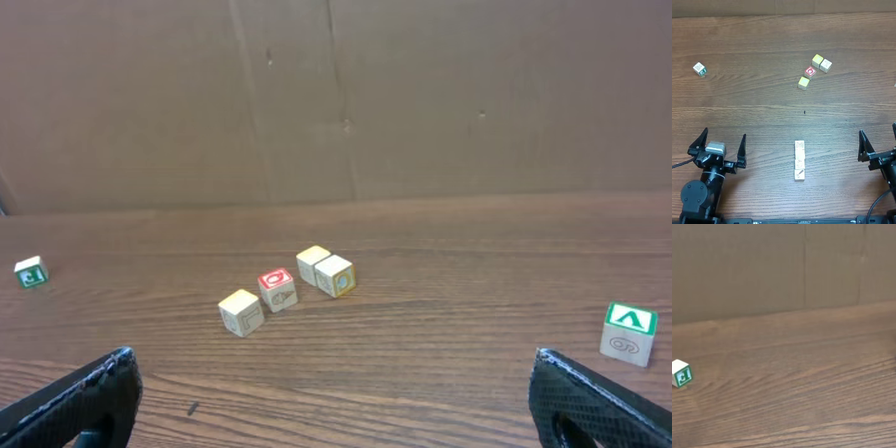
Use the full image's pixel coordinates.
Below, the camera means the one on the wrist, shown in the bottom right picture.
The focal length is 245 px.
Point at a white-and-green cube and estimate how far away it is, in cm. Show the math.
Location: (676, 372)
Edge pixels: (672, 362), (683, 385)
Size in pixels = √((683 - 672)² + (385 - 362)²) = 25 px
Actual size ≈ 4.1 cm
Depth = focal length × actual size / size in pixels = 245 × 4.1 / 25 = 40.2 cm
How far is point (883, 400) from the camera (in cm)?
33.8
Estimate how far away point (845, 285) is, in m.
0.622
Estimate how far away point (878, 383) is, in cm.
36.9
